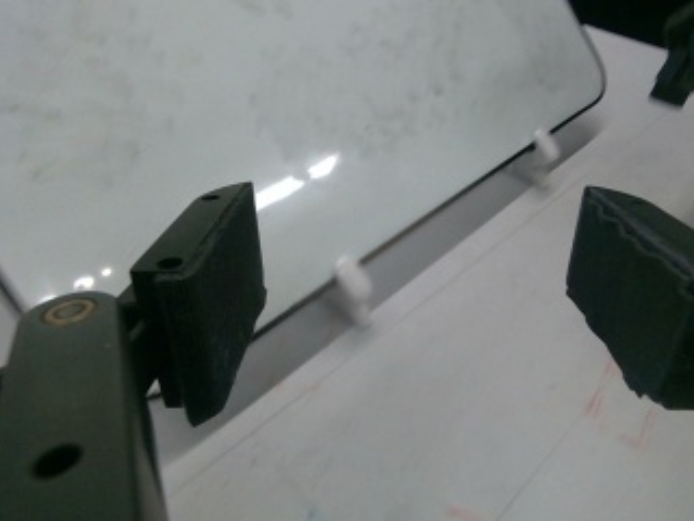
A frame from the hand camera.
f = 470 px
Estimate how far pixel (630, 61) lies from pixel (384, 361) in the physical scene.
Answer:
Approximately 44.1 cm.
Does pixel (300, 489) lie farther from the camera than pixel (630, 61)? Return a boolean.
Answer:
False
How far is pixel (534, 411) located from pixel (300, 489)?
Answer:
Approximately 10.5 cm.
Pixel (534, 411) and pixel (679, 346): which of them is farther from the lens?
Answer:
Pixel (534, 411).
Tell me the distance between the camera and pixel (220, 27).
Answer:
Approximately 22.5 cm.
If you measured from the camera, would pixel (384, 361) or pixel (684, 218) be closer?
Answer:
Pixel (384, 361).
How far apart, point to point, are pixel (220, 27) and pixel (684, 218)?
Answer:
Approximately 30.0 cm.
